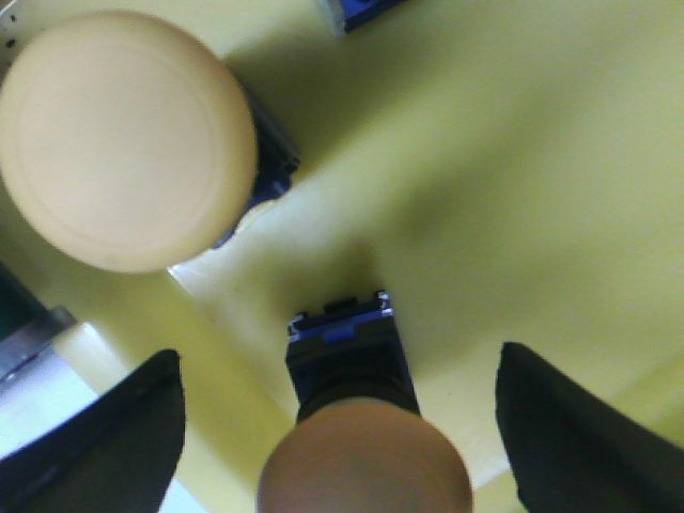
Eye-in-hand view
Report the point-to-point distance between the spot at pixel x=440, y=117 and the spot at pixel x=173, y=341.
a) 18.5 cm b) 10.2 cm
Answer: b
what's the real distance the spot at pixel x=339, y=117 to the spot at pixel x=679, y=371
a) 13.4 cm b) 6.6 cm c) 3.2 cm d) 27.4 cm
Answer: a
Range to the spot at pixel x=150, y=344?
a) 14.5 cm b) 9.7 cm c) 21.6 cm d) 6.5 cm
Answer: a
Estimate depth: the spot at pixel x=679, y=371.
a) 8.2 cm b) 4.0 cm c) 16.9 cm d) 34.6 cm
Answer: c
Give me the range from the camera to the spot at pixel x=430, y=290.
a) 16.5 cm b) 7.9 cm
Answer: a
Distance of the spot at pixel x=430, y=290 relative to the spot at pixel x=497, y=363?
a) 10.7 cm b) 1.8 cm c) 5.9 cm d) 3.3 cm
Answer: d
